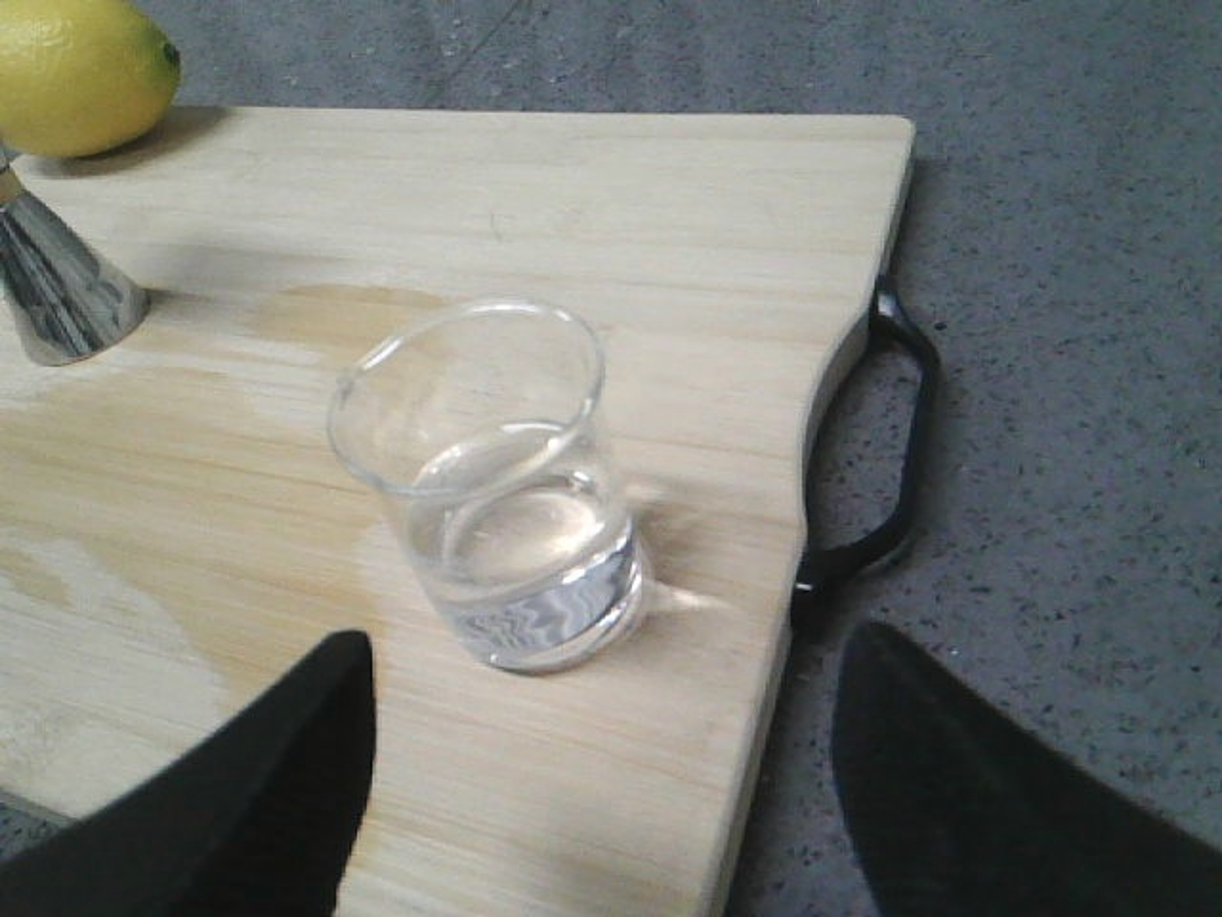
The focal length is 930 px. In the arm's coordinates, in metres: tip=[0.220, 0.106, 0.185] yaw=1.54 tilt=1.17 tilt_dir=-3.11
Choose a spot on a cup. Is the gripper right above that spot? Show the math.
Cup: pixel (558, 549)
Going straight down, the gripper lands at: (675, 869)
Offset right in the image ~ -0.017 m
Offset up in the image ~ 0.053 m
Image right, in the arm's axes = (cos(yaw), sin(yaw)) = (cos(1.54), sin(1.54)) = (0.031, 1.000)
Image up, in the arm's axes = (-sin(yaw), cos(yaw)) = (-1.000, 0.031)
Move = offset right * image right + offset up * image up = -0.017 * (0.031, 1.000) + 0.053 * (-1.000, 0.031) = (-0.054, -0.015) m
New position = tip + move = (0.220, 0.106) + (-0.054, -0.015) = (0.166, 0.091) m
Length of the move = sqrt((-0.054)**2 + (-0.015)**2) = 0.056 m
Lined up (within 0.02 m)? 0.056 >= 0.02, so no
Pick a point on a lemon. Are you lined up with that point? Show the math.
Lemon: pixel (90, 71)
Going straight down, the gripper lands at: (675, 869)
Offset right in the image ~ -0.197 m
Offset up in the image ~ 0.294 m
Image right, in the arm's axes = (cos(yaw), sin(yaw)) = (cos(1.54), sin(1.54)) = (0.031, 1.000)
Image up, in the arm's axes = (-sin(yaw), cos(yaw)) = (-1.000, 0.031)
Move = offset right * image right + offset up * image up = -0.197 * (0.031, 1.000) + 0.294 * (-1.000, 0.031) = (-0.300, -0.188) m
New position = tip + move = (0.220, 0.106) + (-0.300, -0.188) = (-0.080, -0.082) m
Length of the move = sqrt((-0.300)**2 + (-0.188)**2) = 0.354 m
Lined up (within 0.02 m)? 0.354 >= 0.02, so no
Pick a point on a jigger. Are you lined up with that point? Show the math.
Jigger: pixel (73, 304)
Going straight down, the gripper lands at: (675, 869)
Offset right in the image ~ -0.172 m
Offset up in the image ~ 0.177 m
Image right, in the arm's axes = (cos(yaw), sin(yaw)) = (cos(1.54), sin(1.54)) = (0.031, 1.000)
Image up, in the arm's axes = (-sin(yaw), cos(yaw)) = (-1.000, 0.031)
Move = offset right * image right + offset up * image up = -0.172 * (0.031, 1.000) + 0.177 * (-1.000, 0.031) = (-0.182, -0.167) m
New position = tip + move = (0.220, 0.106) + (-0.182, -0.167) = (0.038, -0.061) m
Length of the move = sqrt((-0.182)**2 + (-0.167)**2) = 0.247 m
Lined up (within 0.02 m)? 0.247 >= 0.02, so no
